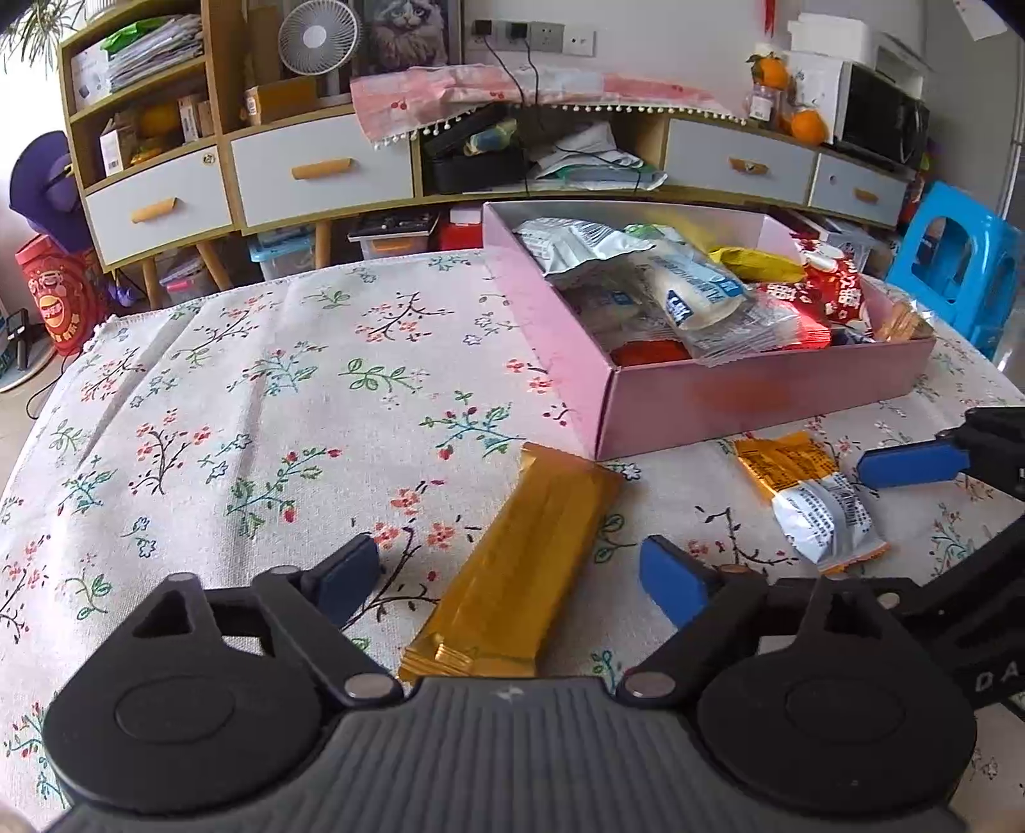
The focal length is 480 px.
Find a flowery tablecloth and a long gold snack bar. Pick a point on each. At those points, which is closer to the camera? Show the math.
Flowery tablecloth: at (255, 384), depth ≈ 21.7 cm
Long gold snack bar: at (512, 577), depth ≈ 13.6 cm
Comparison: 13.6 < 21.7
Answer: long gold snack bar
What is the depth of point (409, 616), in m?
0.14
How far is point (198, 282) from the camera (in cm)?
88.7
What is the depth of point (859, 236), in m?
1.04
